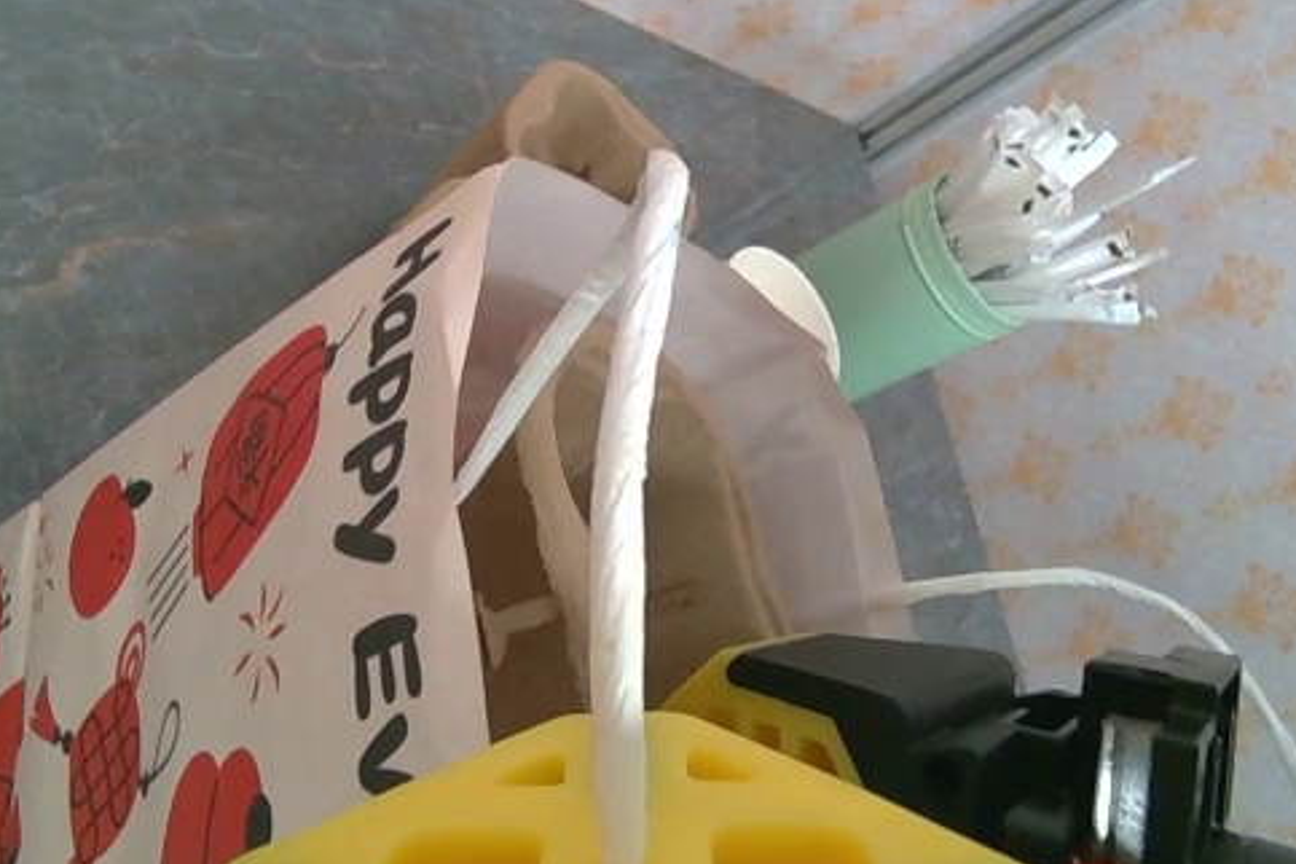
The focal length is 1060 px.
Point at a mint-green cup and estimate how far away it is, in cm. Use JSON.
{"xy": [894, 288], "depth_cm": 62.0}
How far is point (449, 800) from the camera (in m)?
0.074
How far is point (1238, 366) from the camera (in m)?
0.750
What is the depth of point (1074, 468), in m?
0.828
